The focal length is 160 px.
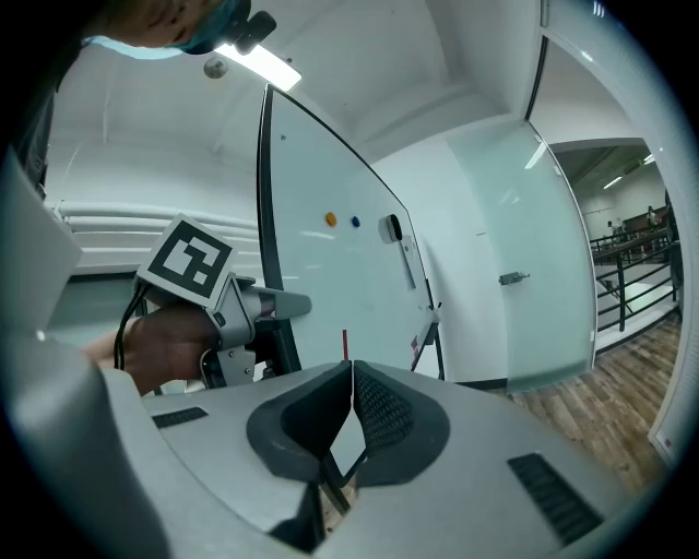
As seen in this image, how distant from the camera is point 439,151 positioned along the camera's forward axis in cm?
122.7

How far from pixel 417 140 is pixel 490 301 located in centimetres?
179.2

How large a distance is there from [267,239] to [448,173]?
1.668 meters

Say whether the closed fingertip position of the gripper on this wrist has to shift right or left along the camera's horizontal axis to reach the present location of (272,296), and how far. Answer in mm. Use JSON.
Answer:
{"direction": "left", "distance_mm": 83}

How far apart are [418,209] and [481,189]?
0.577 metres

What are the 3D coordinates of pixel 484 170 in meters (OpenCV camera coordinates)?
(1.137, -0.920, 1.030)

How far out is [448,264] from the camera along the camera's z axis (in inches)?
51.12

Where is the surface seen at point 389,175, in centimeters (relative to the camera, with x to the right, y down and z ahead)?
(40.2, -108.4, 154.4)

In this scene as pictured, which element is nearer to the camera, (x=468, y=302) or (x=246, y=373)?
(x=246, y=373)

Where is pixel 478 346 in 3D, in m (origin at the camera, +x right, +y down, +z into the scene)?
(1.105, 0.589, 1.160)

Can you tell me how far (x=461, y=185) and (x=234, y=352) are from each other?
68.04 inches

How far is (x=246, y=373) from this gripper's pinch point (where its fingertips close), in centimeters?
10.6

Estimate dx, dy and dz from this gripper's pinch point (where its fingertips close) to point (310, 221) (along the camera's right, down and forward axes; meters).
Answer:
(-0.073, -0.167, 0.207)

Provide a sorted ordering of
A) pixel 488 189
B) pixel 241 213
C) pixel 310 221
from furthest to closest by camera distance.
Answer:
pixel 241 213, pixel 488 189, pixel 310 221

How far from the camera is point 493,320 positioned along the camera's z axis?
1.093m

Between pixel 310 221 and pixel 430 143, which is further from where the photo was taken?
pixel 430 143

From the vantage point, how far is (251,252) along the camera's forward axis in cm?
192.1

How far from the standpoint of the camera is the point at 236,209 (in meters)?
1.770

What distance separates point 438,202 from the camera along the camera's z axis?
1.299 meters

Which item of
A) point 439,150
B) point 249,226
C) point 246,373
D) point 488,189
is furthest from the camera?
point 249,226

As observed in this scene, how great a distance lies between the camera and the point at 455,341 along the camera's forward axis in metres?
1.277

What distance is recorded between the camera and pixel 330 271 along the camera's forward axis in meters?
0.325

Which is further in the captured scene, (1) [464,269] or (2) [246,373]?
(1) [464,269]

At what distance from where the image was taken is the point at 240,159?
180.8 centimetres

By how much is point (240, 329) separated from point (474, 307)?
1560mm

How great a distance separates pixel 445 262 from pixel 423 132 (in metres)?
1.483

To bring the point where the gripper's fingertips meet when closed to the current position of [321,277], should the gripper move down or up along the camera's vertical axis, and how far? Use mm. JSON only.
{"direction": "up", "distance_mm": 54}
